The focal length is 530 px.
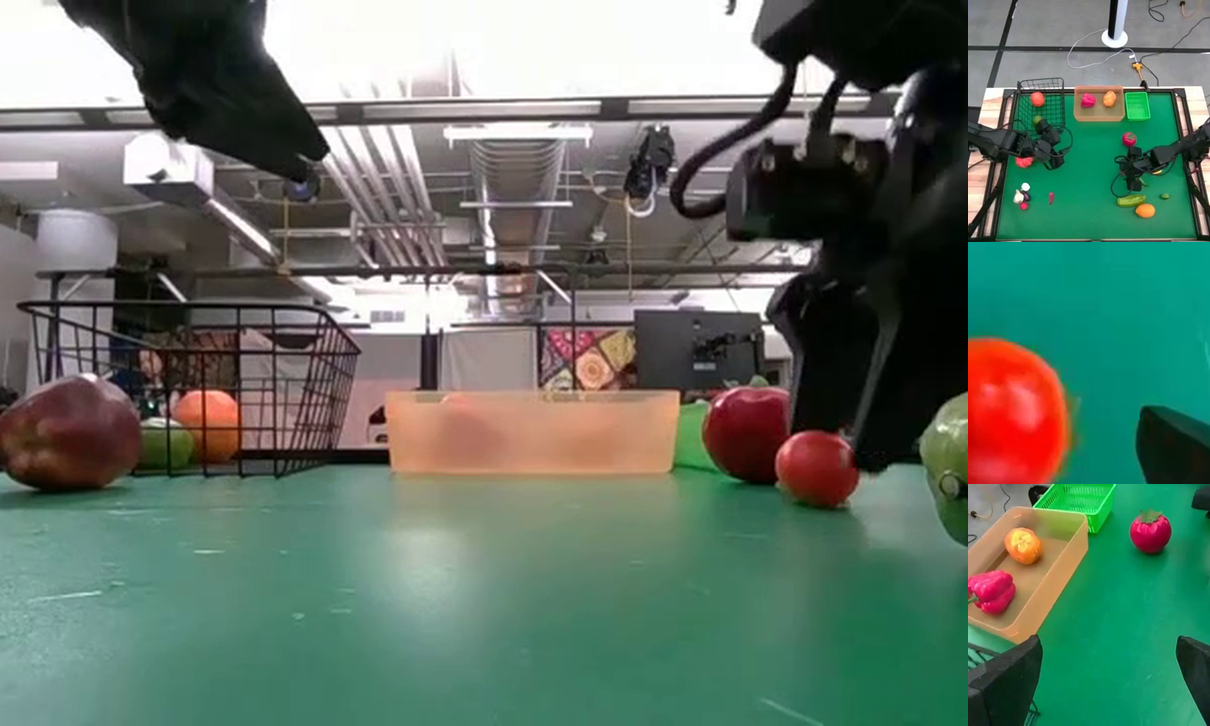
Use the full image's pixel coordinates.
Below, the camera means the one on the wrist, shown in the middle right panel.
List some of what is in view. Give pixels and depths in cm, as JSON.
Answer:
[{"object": "small red tomato", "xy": [989, 417], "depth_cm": 10.0}]

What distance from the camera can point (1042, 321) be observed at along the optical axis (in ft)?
0.439

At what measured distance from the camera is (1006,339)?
0.429 ft

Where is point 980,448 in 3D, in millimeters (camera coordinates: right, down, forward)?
(-20, 16, 99)

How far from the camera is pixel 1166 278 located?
0.144 m

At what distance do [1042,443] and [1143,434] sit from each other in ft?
0.087

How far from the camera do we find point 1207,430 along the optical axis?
106mm

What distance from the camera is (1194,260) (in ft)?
0.479

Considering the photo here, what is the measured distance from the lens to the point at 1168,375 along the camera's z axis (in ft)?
0.467

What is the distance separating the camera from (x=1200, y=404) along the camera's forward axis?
145 mm

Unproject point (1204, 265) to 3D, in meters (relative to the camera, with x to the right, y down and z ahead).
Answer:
(0.027, -0.025, 0.147)

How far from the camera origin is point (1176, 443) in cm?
10.7
